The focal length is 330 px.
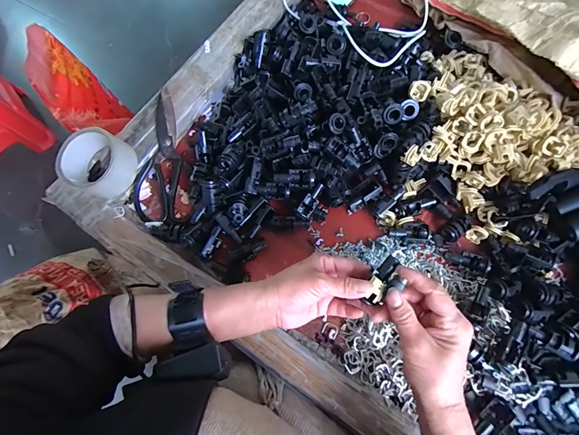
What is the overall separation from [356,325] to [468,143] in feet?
0.917

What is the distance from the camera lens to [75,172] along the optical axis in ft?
1.553

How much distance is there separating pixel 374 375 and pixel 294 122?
0.341 metres

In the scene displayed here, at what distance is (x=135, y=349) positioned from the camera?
0.317 m

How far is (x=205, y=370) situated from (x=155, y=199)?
0.936 feet

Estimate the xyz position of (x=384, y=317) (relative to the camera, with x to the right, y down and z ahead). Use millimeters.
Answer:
(90, 94, 312)

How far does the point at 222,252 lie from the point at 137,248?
115 mm

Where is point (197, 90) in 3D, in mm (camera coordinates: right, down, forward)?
(-144, -199, 519)

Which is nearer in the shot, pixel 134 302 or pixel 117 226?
pixel 134 302

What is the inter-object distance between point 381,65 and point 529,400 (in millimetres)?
460

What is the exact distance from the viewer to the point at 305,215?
1.477ft

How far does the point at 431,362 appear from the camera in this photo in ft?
0.918

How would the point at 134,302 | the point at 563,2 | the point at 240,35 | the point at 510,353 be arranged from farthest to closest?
the point at 240,35 > the point at 563,2 > the point at 510,353 > the point at 134,302

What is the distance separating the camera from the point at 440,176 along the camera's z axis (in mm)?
458

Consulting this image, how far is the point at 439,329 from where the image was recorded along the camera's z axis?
28.4 centimetres

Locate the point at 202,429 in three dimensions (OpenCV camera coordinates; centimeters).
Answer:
(-5.8, 14.2, 22.3)

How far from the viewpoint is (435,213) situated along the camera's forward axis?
0.467 metres

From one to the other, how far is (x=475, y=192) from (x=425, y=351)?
0.252m

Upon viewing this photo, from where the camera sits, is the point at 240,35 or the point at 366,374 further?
the point at 240,35

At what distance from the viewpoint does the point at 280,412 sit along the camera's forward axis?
0.353 m

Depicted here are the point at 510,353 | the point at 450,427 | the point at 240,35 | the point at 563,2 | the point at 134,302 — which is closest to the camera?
the point at 450,427

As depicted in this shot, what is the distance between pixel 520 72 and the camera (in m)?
0.477

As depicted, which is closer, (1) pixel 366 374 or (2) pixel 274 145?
(1) pixel 366 374
